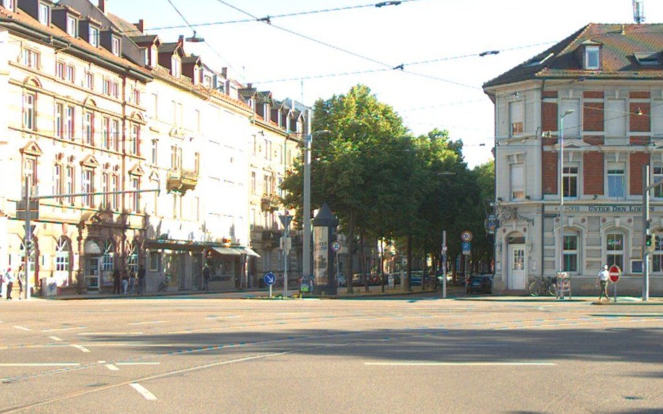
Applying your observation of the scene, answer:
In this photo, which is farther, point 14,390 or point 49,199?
point 49,199

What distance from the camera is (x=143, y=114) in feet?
245

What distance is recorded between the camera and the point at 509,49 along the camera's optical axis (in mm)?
21313

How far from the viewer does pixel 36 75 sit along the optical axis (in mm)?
60577

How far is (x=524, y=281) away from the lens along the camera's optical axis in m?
57.6

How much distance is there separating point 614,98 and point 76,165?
32451mm

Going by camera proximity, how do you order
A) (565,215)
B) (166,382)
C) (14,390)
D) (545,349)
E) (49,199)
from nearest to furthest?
1. (14,390)
2. (166,382)
3. (545,349)
4. (565,215)
5. (49,199)

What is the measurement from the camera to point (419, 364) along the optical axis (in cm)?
1525

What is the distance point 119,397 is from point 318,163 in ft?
183

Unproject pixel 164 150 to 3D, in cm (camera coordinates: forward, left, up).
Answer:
(7838, 1248, 403)

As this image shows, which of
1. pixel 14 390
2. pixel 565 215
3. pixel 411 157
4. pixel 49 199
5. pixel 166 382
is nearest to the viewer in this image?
pixel 14 390

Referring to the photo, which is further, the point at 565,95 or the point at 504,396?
the point at 565,95

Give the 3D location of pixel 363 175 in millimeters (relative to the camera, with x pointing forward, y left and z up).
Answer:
(68440, -2036, 1973)

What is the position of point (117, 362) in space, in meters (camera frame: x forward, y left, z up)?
(14.87, 3.05, -2.11)

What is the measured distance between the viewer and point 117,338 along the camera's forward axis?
19.6 meters

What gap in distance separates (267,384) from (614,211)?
4720 cm

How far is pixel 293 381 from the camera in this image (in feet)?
42.3

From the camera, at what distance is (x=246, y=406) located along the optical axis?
416 inches

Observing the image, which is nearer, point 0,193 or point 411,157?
point 0,193

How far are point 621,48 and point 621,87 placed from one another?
137 inches

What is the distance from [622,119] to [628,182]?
130 inches

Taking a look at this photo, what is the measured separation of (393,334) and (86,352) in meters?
6.82

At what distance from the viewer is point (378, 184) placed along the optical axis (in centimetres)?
6779
